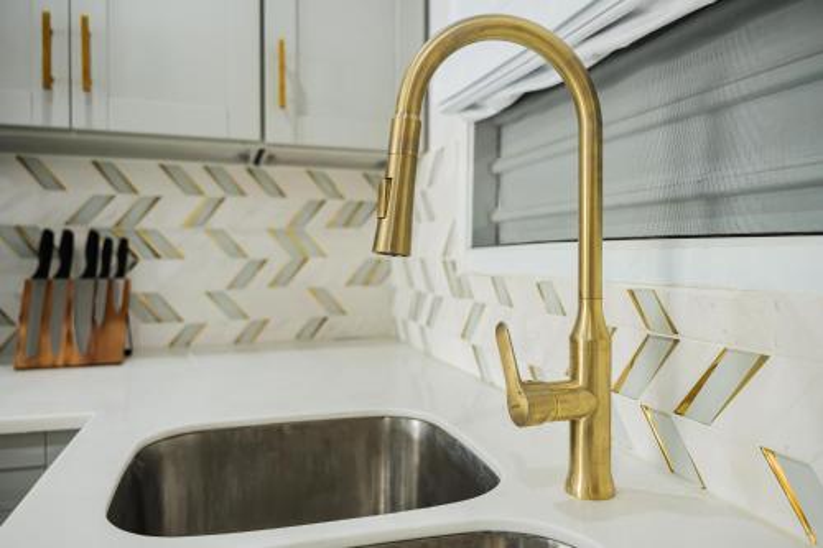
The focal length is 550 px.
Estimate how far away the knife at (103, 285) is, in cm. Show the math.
Edges: (110, 236), (96, 323)
Real size across the view ≈ 23.3 cm
Apparent size = sqrt((110 - 96)^2 + (323 - 236)^2) = 88 px
Depth = focal length * real size / apparent size = 550 * 23.3 / 88 = 145.6 cm
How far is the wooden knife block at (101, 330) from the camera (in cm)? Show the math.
Edges: (17, 324), (129, 323)
Real size across the view ≈ 28.1 cm
Apparent size = sqrt((129 - 17)^2 + (324 - 323)^2) = 112 px
Depth = focal length * real size / apparent size = 550 * 28.1 / 112 = 138.0 cm
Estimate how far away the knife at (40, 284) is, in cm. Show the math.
Edges: (49, 229), (28, 352)
Real size across the view ≈ 32.0 cm
Apparent size = sqrt((49 - 28)^2 + (352 - 229)^2) = 125 px
Depth = focal length * real size / apparent size = 550 * 32.0 / 125 = 140.8 cm
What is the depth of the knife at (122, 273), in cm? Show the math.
Edges: (121, 236), (124, 356)
Real size across the view ≈ 33.2 cm
Apparent size = sqrt((124 - 121)^2 + (356 - 236)^2) = 120 px
Depth = focal length * real size / apparent size = 550 * 33.2 / 120 = 152.2 cm
